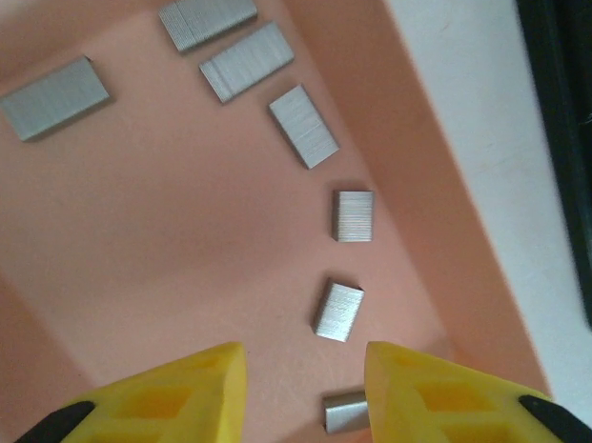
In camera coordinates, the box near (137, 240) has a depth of 11.8 centimetres.
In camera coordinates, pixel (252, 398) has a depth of 13.5 centimetres.
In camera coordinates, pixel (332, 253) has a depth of 13.0 centimetres.
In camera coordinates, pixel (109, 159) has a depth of 11.2 centimetres.
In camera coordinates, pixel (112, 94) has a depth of 10.8 centimetres.
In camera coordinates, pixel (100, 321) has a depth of 12.1 centimetres.
